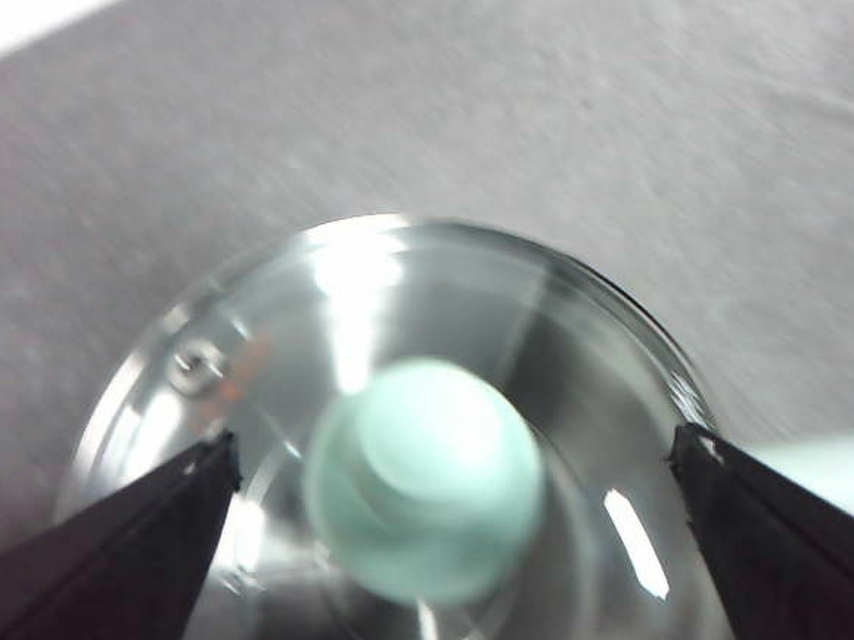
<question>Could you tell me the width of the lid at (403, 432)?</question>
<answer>Edge to edge, the lid at (403, 432) spans 4.6 centimeters.</answer>
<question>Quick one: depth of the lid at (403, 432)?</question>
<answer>The depth of the lid at (403, 432) is 12.2 centimeters.</answer>
